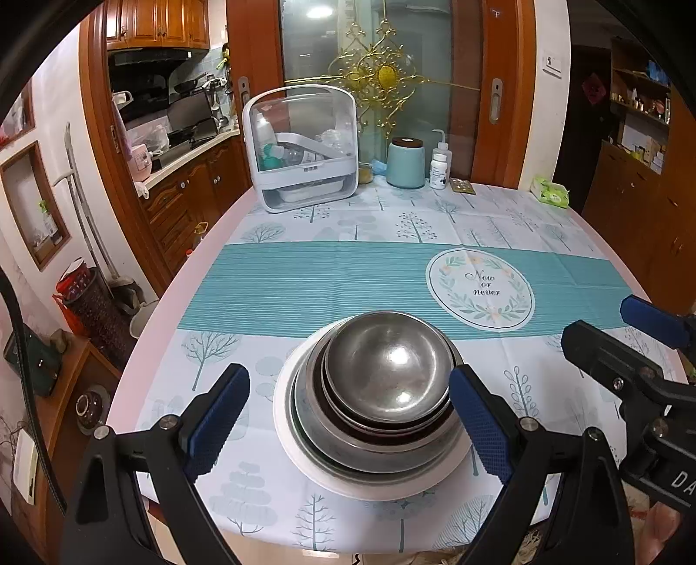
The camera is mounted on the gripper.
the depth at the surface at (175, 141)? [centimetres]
Roughly 138.7 cm.
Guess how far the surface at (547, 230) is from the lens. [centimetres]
Roughly 55.6 cm.
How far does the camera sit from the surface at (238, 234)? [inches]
It's about 21.7 in away.
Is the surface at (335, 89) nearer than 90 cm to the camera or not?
Yes
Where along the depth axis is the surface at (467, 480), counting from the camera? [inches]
The surface at (467, 480) sits about 8.1 in away.
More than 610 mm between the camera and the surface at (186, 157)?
Yes
